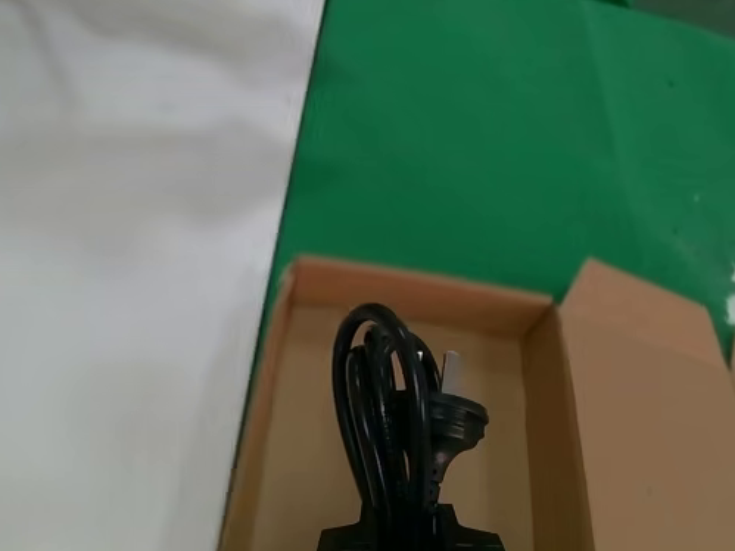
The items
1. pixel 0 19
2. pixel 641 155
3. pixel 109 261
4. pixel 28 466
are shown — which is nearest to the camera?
pixel 28 466

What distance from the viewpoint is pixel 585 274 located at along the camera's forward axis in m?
0.40

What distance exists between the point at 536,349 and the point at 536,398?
0.114ft

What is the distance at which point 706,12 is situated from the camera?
2205mm

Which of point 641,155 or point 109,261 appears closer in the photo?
point 109,261

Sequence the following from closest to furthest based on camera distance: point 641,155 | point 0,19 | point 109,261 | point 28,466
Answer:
point 28,466
point 109,261
point 0,19
point 641,155

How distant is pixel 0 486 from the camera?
0.30 metres

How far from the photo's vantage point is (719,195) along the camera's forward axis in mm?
554

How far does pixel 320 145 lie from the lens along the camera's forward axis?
489 millimetres

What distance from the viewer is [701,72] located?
0.66m

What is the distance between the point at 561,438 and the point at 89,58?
46.4cm

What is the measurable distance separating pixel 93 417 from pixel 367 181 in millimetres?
268

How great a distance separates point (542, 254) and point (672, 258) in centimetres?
12.4

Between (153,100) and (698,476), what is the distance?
48.7 cm

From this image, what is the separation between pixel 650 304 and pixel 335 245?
0.24 meters

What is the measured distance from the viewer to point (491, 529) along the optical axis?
0.34 m

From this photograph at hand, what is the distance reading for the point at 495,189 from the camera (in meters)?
0.50

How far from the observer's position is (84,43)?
1.609 ft

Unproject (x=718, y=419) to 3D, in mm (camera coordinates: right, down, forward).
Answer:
(254, 104, 406)

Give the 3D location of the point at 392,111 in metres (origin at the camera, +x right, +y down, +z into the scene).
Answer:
(0.023, -0.147, 0.527)

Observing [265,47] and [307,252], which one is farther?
[265,47]

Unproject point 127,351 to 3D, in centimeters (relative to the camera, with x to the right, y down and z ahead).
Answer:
(-14.9, 4.7, 35.7)

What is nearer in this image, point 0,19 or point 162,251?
point 162,251
